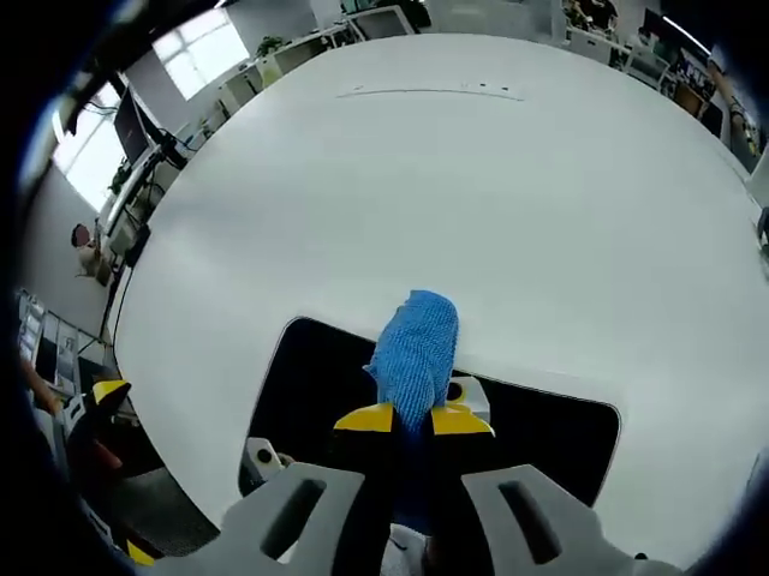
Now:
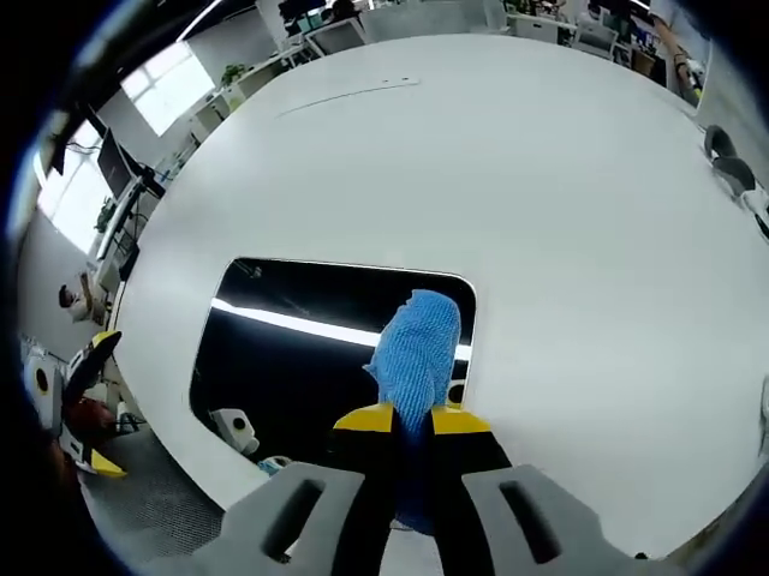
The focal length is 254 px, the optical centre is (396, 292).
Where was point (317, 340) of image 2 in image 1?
hidden
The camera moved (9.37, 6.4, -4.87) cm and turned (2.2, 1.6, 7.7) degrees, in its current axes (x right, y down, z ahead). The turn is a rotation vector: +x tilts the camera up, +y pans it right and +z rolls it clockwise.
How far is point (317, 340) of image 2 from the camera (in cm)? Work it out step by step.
Same point in image 1: hidden, so can't triangulate
Depth ≈ 15.2 cm
